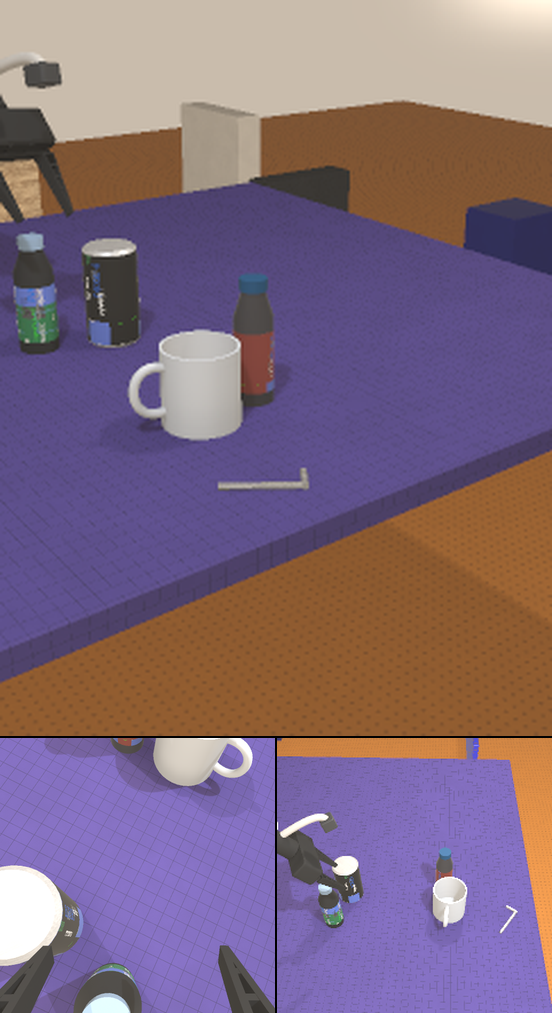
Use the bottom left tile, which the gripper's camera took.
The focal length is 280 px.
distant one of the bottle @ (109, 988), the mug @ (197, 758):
The mug.
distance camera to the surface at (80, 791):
0.343 metres.
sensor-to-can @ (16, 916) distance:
0.186 metres.
